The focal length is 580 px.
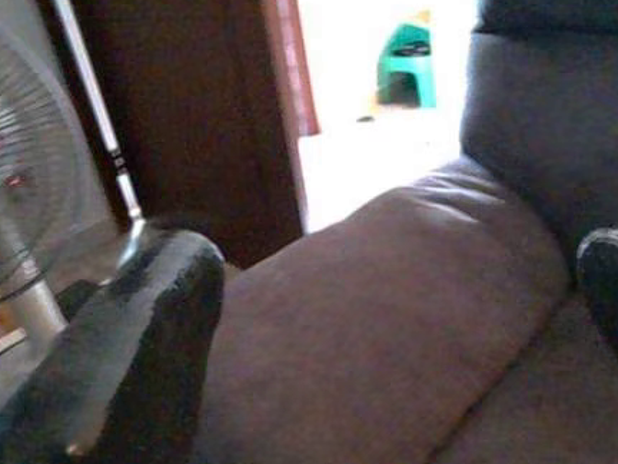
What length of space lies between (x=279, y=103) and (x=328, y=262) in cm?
72.8

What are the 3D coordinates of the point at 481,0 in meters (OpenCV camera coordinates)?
(0.245, -0.329, 0.816)

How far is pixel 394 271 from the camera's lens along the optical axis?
23.76 inches

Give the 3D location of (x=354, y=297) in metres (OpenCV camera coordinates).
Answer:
(0.044, 0.063, 0.568)

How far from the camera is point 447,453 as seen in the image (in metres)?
0.53

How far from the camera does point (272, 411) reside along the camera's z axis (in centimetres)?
47.0

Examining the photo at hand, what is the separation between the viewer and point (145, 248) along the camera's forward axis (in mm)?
92

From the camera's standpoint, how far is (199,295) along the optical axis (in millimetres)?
88

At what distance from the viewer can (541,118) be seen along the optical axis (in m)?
0.74

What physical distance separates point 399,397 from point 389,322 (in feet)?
0.24

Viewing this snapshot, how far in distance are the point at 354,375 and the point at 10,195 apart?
0.42 metres

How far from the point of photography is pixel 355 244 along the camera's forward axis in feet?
2.11

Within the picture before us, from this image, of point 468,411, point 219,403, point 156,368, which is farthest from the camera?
point 468,411

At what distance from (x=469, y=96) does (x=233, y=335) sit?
516mm

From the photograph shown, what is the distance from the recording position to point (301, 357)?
1.663ft

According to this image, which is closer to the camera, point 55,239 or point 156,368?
point 156,368

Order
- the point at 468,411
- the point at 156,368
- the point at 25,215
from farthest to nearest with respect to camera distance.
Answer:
the point at 25,215, the point at 468,411, the point at 156,368

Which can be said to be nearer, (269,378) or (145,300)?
(145,300)

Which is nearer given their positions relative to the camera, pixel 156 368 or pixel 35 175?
pixel 156 368

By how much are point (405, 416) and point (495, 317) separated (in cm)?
17.8

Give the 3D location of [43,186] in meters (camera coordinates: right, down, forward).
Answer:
(-0.284, -0.048, 0.639)

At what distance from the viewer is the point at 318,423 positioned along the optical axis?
1.542 ft

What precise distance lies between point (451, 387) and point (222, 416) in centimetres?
21.9
